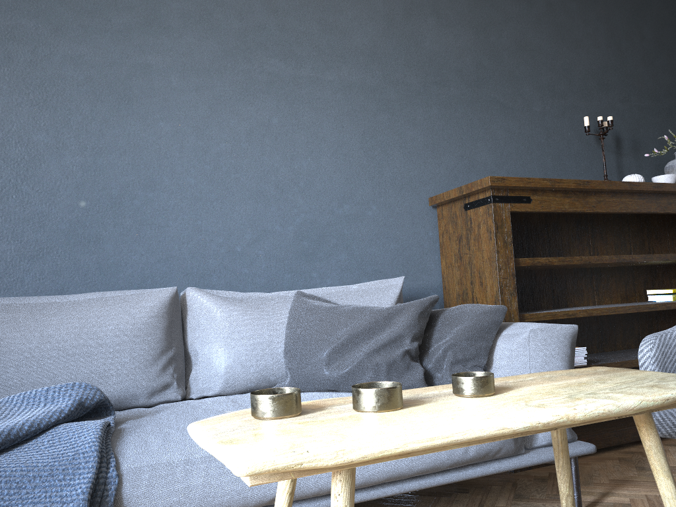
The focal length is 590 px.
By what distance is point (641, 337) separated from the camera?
315cm

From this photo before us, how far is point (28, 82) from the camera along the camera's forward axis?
2.12 meters

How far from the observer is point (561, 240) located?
9.82 ft

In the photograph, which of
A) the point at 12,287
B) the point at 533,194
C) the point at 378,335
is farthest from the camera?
the point at 533,194

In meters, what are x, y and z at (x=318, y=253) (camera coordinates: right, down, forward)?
(-0.08, -0.04, 2.51)

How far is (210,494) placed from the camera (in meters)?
1.31

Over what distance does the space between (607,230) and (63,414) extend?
2.77 meters

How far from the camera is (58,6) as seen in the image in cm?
219

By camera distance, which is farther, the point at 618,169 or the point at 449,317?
the point at 618,169

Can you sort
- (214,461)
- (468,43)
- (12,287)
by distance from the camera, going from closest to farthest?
(214,461) → (12,287) → (468,43)

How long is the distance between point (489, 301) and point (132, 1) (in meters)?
1.86

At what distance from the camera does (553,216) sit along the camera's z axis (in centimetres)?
299

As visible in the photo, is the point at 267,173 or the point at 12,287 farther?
the point at 267,173

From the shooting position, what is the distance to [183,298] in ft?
6.67

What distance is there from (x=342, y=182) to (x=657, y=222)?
192 cm

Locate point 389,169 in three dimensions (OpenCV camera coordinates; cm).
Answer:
(23, -43, 268)

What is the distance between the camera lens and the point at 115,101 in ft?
7.34

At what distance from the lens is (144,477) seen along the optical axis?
1.29 metres

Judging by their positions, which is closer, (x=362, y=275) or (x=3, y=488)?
(x=3, y=488)

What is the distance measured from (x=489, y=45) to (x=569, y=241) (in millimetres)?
1083

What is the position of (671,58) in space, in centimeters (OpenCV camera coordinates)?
(201, -123, 353)

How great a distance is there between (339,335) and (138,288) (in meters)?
0.85

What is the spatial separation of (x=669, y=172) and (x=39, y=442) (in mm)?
3153
